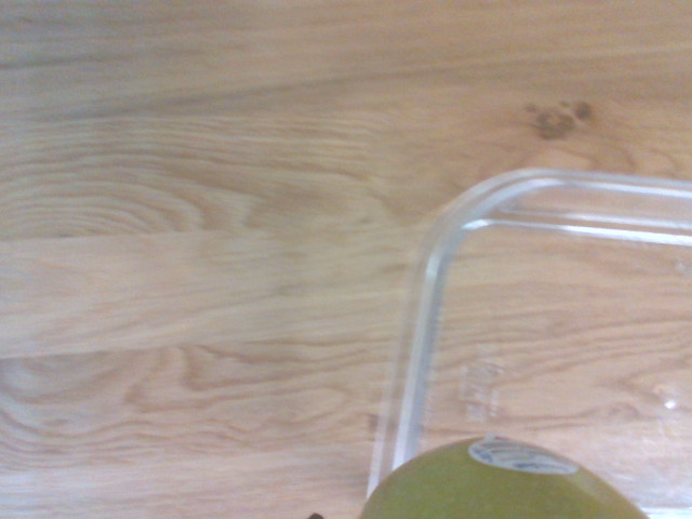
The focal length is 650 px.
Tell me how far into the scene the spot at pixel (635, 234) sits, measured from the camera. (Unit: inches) 12.4in.
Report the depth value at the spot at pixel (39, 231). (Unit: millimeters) 300mm.
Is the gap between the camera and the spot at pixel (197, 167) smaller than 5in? No.
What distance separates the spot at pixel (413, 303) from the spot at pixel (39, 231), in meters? 0.175m.
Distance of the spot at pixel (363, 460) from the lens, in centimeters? 31.4cm.
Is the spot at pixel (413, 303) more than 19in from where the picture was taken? No.
